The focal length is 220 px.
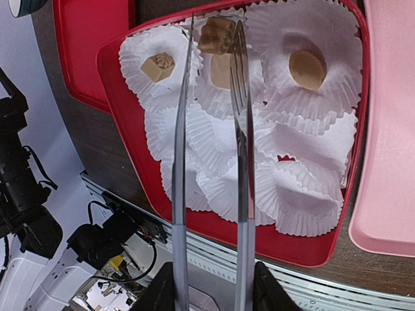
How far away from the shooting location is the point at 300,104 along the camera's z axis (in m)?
0.13

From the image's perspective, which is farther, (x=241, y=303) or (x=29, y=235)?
(x=29, y=235)

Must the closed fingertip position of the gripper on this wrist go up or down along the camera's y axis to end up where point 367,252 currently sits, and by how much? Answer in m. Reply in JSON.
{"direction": "down", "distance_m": 0.054}

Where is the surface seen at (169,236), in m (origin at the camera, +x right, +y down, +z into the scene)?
(-0.084, 0.167, 0.417)

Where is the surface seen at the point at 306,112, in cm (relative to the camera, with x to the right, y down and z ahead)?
(6.0, -2.6, 12.8)

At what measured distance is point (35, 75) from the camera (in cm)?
36.6

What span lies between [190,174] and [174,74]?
0.10 metres

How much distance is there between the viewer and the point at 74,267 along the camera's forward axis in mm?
312

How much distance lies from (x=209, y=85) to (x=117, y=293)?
419.6 centimetres

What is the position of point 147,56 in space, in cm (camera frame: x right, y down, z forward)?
(-5.4, -8.3, 17.0)

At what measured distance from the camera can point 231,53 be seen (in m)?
0.13

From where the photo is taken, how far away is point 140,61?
0.567ft

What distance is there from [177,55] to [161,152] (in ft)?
0.32

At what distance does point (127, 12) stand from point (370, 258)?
1.161ft

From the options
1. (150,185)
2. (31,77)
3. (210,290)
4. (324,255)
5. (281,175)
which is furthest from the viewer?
(210,290)

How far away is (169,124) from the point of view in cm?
20.2

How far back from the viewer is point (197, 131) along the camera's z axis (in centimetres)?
18.2

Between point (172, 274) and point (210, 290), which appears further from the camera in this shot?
point (210, 290)

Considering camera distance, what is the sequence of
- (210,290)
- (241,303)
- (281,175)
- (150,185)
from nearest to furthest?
(241,303) < (281,175) < (150,185) < (210,290)

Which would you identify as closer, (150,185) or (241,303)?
(241,303)

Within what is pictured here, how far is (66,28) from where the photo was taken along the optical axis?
0.24m

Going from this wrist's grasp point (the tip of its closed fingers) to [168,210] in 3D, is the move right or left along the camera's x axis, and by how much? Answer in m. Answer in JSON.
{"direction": "left", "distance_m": 0.049}

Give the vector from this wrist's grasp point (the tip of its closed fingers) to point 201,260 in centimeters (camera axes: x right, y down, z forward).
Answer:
(-2.0, 15.1, 30.0)

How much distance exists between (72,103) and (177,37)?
301mm

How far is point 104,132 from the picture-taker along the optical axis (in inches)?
12.98

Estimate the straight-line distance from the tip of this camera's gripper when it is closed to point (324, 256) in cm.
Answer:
10.3

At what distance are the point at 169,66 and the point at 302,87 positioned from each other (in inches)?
4.27
